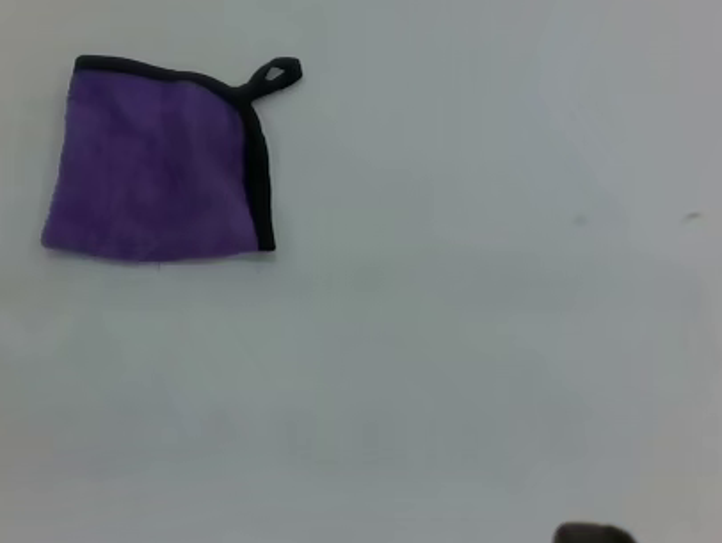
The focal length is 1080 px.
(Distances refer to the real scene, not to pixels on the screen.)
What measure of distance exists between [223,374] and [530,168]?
20.7 centimetres

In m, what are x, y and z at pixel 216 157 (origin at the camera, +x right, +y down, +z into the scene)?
(-0.078, -0.061, 0.580)

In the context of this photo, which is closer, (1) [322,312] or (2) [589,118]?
(1) [322,312]

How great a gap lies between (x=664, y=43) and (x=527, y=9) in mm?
81

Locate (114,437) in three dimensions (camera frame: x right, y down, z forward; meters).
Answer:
(-0.115, 0.077, 0.496)

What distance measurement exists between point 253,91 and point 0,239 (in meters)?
0.17

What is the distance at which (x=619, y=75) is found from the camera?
2.105 feet

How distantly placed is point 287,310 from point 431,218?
0.10 meters

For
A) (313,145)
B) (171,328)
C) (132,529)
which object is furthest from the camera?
(313,145)

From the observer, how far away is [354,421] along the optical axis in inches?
20.12

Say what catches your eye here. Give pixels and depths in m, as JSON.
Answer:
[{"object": "rag", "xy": [159, 161], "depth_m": 0.578}]

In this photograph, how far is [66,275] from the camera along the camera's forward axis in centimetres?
54.2

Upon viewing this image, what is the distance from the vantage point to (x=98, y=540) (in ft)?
1.54

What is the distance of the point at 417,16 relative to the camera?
65.7 cm

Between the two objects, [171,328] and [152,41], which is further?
[152,41]

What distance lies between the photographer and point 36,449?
49.0 cm

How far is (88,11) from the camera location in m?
0.64

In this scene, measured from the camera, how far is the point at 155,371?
0.52 meters
